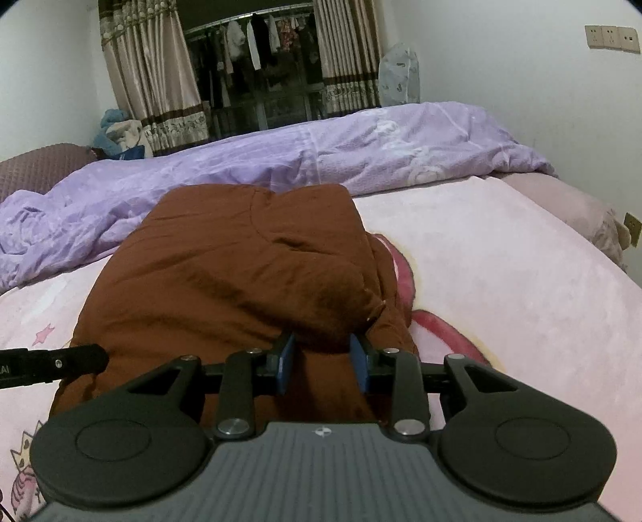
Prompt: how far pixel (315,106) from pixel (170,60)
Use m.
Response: 1.81

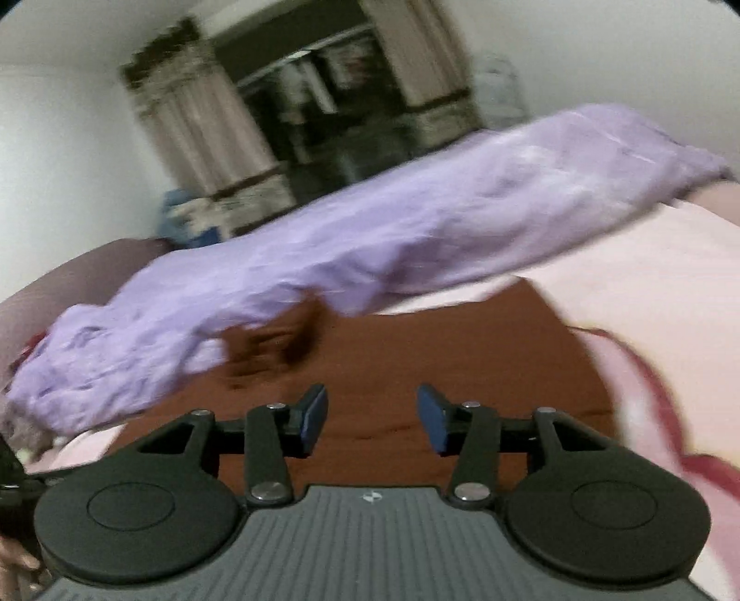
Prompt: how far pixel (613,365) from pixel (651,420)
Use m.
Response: 0.07

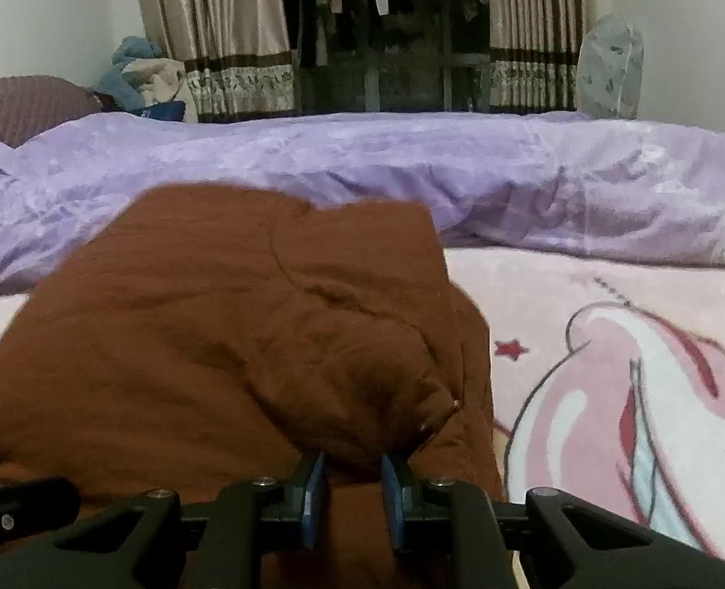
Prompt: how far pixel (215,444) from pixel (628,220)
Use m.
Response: 0.49

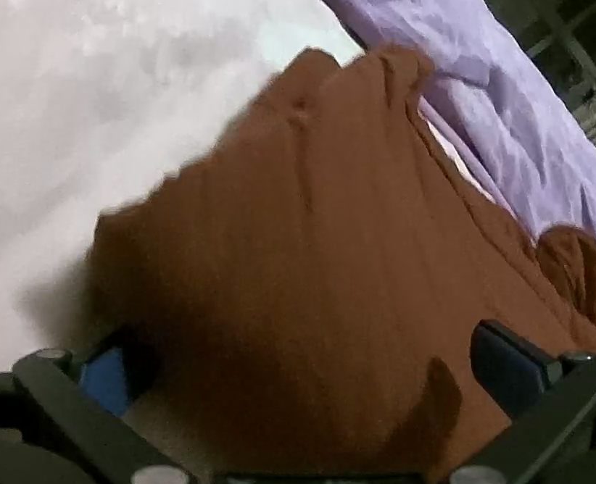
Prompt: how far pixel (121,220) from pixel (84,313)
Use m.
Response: 0.03

